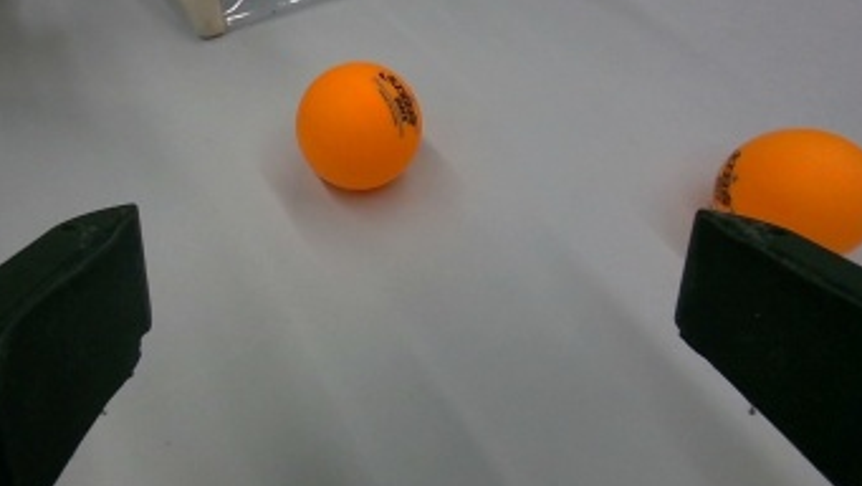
the orange ball located at column 360, row 115 how wide
(Unit: millimeters) 38 mm
